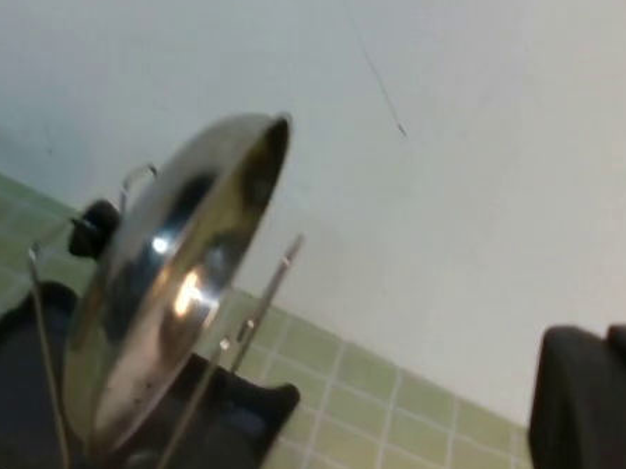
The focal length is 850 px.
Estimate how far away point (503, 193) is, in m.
0.61
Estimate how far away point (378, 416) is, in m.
0.63
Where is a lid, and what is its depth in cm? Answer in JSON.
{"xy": [172, 256], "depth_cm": 37.7}
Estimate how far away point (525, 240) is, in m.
0.62
